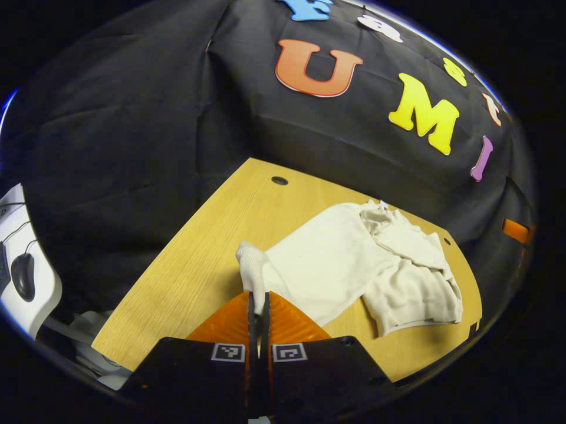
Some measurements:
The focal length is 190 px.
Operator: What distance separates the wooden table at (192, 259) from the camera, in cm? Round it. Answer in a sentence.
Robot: The wooden table at (192, 259) appears at a camera distance of 24 centimeters.
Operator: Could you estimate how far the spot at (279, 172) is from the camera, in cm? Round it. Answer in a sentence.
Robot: The range from the camera to the spot at (279, 172) is 61 centimeters.
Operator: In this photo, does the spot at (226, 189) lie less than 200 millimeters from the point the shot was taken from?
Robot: No.
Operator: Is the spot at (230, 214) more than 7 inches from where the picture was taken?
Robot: Yes.
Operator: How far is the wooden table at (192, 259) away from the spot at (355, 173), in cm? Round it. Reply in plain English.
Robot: Straight-line distance, the wooden table at (192, 259) to the spot at (355, 173): 63 centimeters.
